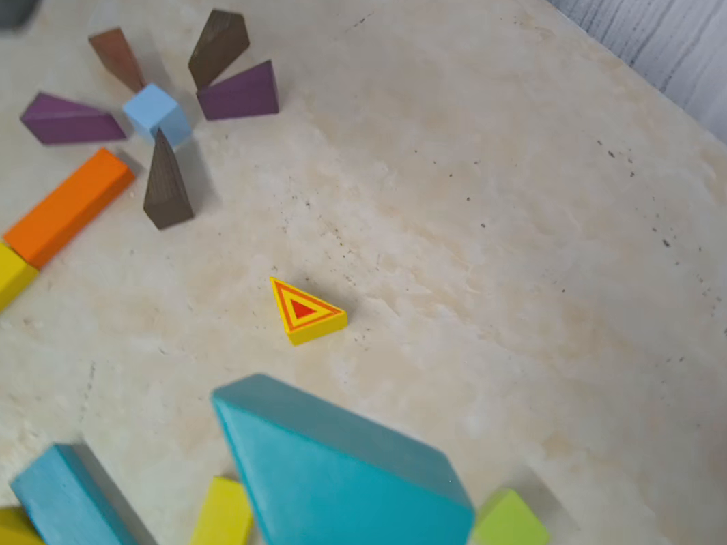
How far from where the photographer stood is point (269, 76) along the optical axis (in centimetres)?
35.0

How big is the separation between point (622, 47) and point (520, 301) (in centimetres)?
26.4

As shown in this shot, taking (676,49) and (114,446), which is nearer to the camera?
(114,446)

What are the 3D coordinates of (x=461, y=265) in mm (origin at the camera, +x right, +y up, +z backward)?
(70, 4, -326)

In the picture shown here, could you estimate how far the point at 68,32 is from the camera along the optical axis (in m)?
0.402

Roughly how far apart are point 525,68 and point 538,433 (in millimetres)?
282

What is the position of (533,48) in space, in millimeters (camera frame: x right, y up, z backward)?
(152, 186, -402)

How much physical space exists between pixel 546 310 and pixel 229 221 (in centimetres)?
23.3

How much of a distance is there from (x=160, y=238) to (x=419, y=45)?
264 millimetres

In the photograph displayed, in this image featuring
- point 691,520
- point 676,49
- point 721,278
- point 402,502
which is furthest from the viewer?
point 676,49

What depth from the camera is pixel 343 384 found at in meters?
0.296

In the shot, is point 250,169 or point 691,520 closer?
point 691,520

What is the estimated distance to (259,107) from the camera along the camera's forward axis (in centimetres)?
36.3

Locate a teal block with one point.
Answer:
(343, 508)

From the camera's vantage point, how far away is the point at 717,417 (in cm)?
28.9

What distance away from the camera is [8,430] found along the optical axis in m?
0.287

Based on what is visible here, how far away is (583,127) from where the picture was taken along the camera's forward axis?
1.217ft

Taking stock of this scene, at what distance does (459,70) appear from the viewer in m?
0.391
